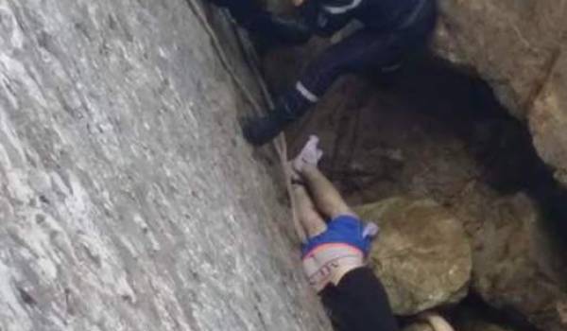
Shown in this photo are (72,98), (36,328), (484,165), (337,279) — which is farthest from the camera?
(484,165)

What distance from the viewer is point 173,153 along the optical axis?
622cm

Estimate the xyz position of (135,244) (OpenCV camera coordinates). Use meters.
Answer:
(-0.63, 0.34, 5.23)

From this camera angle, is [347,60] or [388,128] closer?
[347,60]

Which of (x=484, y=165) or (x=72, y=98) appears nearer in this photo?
(x=72, y=98)

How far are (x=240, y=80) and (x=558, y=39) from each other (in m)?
2.02

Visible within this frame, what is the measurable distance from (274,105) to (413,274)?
4.69 ft

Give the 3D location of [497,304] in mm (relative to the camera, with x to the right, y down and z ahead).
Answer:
(1454, 947, 8312)

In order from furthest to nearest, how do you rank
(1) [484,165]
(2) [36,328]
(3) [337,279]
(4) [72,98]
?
(1) [484,165] > (3) [337,279] > (4) [72,98] > (2) [36,328]

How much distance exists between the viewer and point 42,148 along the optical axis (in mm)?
4973

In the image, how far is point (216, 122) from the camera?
23.4 ft

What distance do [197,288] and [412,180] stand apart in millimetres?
3729

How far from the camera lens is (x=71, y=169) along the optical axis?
507 centimetres

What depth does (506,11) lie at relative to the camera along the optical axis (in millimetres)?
7617

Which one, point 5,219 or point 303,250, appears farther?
point 303,250

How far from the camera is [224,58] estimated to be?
303 inches

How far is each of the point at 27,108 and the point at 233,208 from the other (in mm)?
1787

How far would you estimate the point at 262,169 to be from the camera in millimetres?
7559

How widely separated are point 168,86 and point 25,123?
180cm

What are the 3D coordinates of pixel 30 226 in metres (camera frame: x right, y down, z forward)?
(-0.94, 0.23, 4.56)

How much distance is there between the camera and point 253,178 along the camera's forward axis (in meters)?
7.29

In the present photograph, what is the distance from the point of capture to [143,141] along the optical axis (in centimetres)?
593

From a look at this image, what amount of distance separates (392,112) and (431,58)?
657 millimetres
